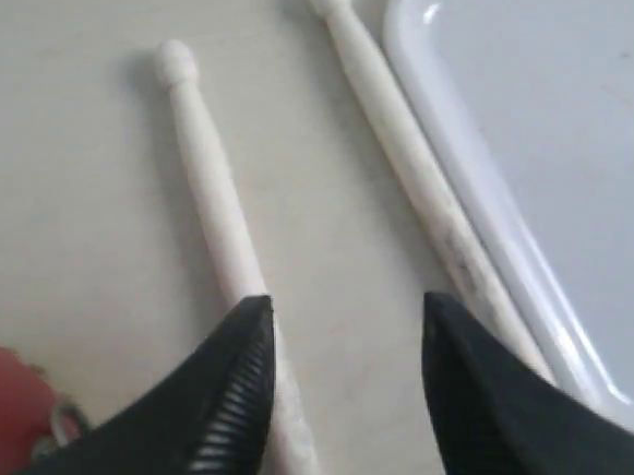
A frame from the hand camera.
(1) Does aligning the hand with the drumstick at (471, 271) involve moving right?
Options: Yes | No
Solution: Yes
(2) The drumstick at (471, 271): how far in front of the fingers, along the direction the hand points?
Options: 165 millimetres | 98 millimetres | 58 millimetres
Solution: 58 millimetres
